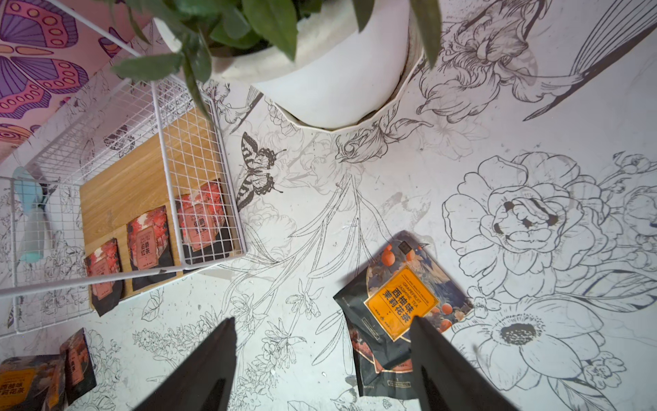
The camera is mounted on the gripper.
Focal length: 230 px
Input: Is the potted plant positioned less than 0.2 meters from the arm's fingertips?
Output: Yes
